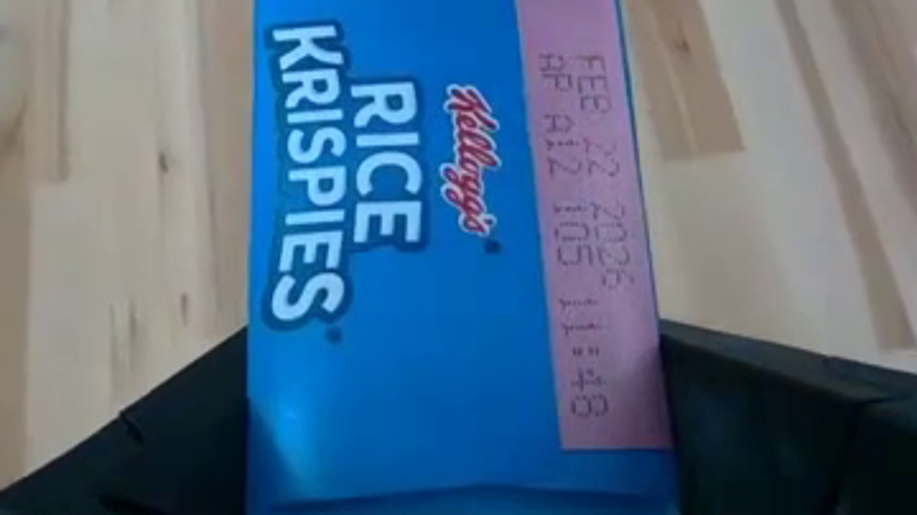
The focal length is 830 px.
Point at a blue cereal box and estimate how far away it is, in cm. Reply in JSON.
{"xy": [449, 215], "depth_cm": 8.7}
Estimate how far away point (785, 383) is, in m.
0.067
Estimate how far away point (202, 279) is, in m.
0.399
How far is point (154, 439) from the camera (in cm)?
7.1
